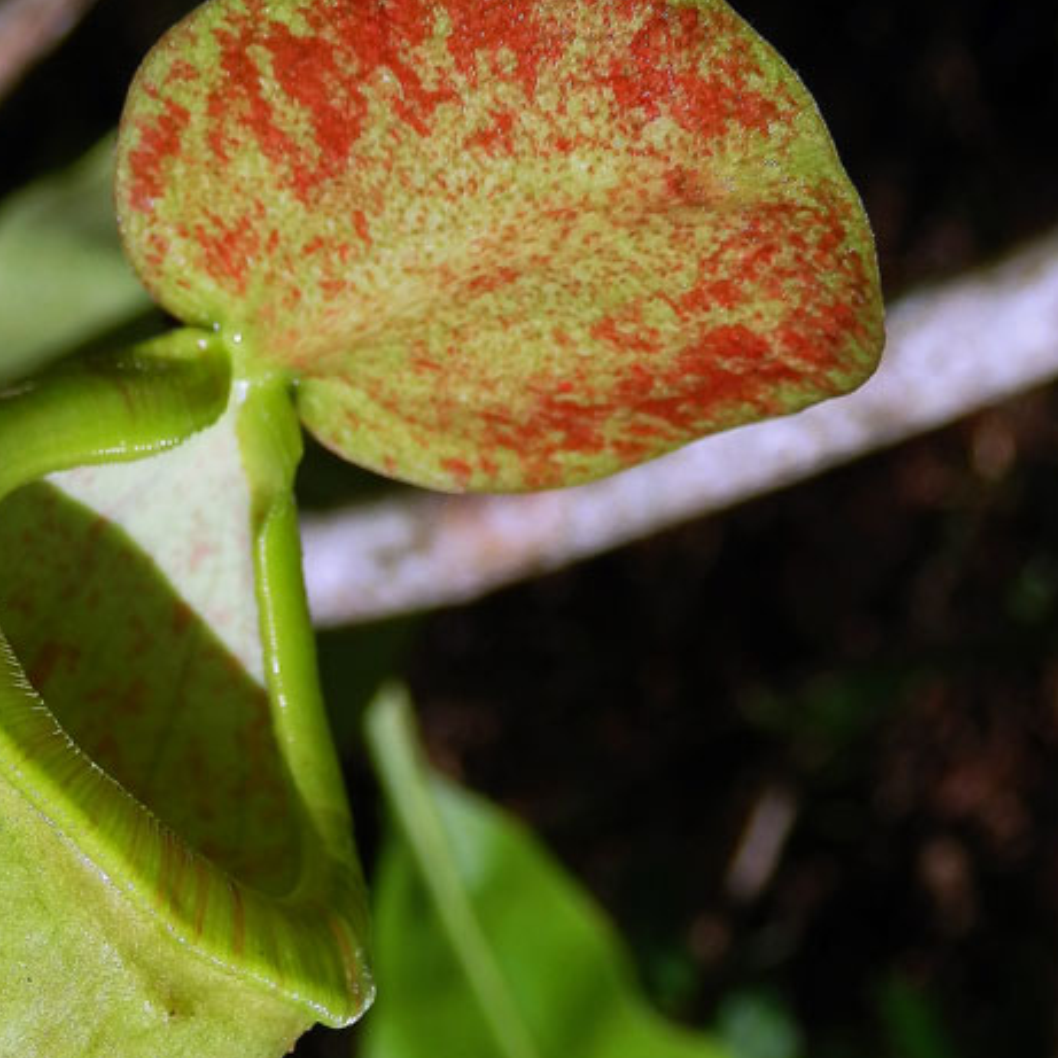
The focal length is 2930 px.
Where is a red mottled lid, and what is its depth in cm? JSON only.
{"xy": [496, 200], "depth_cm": 11.9}
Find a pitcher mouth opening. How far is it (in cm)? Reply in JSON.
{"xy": [113, 650], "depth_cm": 13.2}
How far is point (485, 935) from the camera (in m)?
0.207
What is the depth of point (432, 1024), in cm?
20.5
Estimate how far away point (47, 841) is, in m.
0.114
